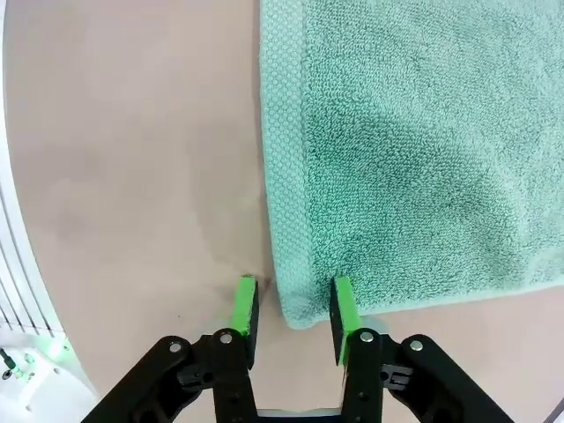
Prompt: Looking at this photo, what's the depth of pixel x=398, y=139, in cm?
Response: 13.1 centimetres.

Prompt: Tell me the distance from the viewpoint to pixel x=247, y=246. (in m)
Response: Pixel x=247, y=246 sits about 0.145 metres away.

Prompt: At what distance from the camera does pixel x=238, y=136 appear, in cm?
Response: 12.7 centimetres.

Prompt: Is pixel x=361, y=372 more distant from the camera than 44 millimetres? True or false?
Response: true

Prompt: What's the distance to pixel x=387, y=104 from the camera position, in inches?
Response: The depth is 4.9 inches.

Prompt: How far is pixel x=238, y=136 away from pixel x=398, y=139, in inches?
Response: Roughly 2.7 inches in a straight line.

